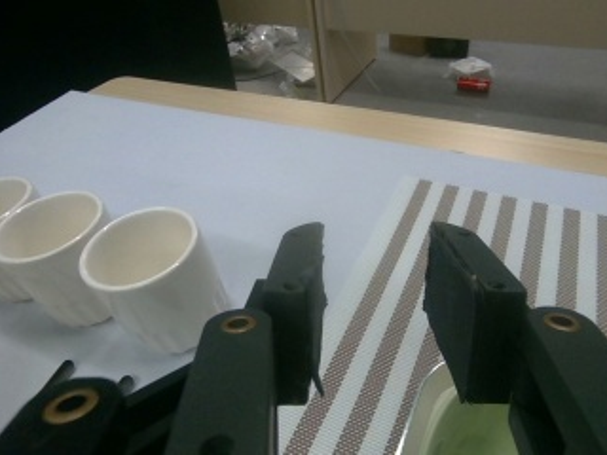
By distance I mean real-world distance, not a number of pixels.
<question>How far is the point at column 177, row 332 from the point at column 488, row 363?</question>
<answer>20.0 cm.</answer>
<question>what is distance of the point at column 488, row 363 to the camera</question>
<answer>7.2 cm.</answer>
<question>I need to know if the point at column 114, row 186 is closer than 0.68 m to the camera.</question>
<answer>Yes.</answer>
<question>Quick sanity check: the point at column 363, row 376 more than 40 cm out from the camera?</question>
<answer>No.</answer>
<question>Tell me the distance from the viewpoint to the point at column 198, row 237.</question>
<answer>23.0 cm.</answer>
